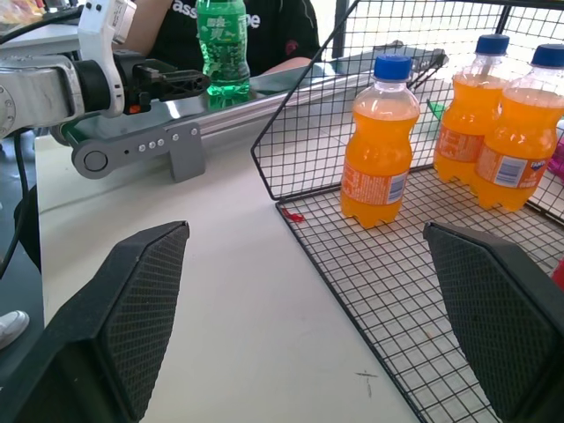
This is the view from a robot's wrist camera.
The z-distance from the camera to point (434,184) is 41.6 centimeters.
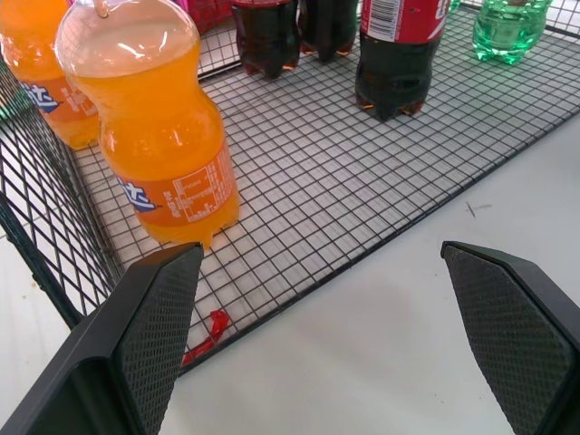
The z-distance from the camera to point (133,159) is 16.8 centimeters.
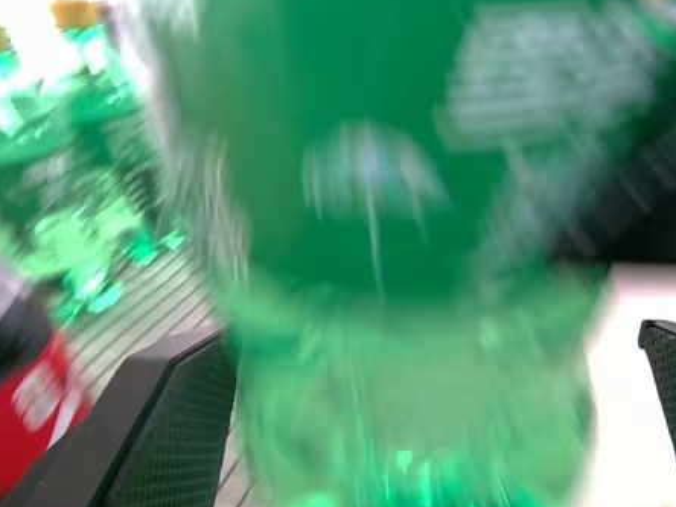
The z-distance from the camera to point (232,352) is 9.7 centimeters.
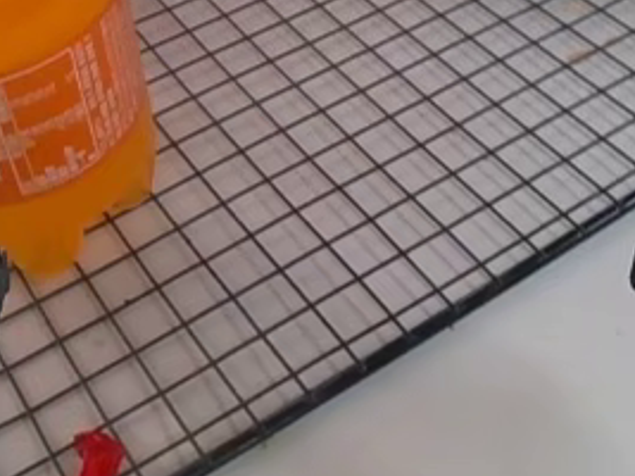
The z-distance from the camera to point (129,208) is 23.1 centimeters.
